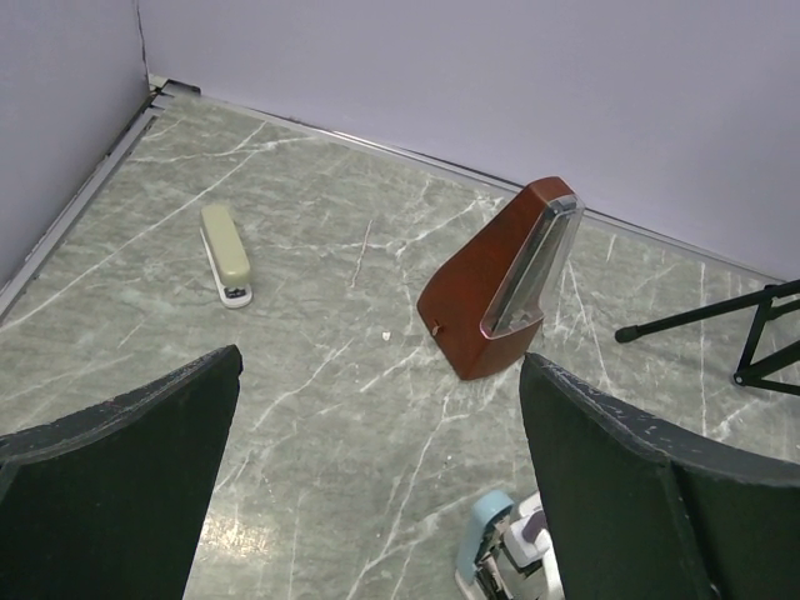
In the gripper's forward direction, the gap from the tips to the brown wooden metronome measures 20 centimeters.
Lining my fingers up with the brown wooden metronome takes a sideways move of 8 centimeters right.
